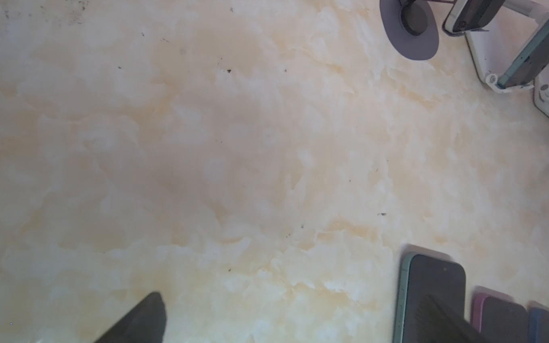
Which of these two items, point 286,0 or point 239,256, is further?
point 286,0

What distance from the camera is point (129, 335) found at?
0.258 feet

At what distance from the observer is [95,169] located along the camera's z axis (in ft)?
0.547

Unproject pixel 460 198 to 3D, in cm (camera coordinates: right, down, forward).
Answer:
(19.5, 2.6, 27.2)

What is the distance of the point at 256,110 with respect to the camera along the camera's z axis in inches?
8.08

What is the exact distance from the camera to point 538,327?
0.274m

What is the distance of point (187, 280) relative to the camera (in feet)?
0.580

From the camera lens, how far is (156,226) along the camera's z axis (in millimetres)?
174

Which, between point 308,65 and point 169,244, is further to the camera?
point 308,65

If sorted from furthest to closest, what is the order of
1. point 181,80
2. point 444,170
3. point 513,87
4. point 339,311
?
point 513,87, point 444,170, point 339,311, point 181,80

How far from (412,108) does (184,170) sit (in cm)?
22.4

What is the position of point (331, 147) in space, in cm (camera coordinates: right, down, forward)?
(4.8, -1.9, 22.5)

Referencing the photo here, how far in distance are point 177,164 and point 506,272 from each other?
0.347 meters

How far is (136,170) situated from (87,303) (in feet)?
0.234

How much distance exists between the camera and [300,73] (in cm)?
22.3

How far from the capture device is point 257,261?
0.193 metres

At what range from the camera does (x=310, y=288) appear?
8.00 inches

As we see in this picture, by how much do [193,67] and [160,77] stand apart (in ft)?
0.076

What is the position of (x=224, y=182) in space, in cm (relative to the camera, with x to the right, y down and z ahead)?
(-3.4, 0.6, 19.1)

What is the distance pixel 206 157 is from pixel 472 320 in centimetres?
28.2

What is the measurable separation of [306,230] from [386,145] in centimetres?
11.0

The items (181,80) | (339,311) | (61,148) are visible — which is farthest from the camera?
(339,311)

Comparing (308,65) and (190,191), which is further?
(308,65)
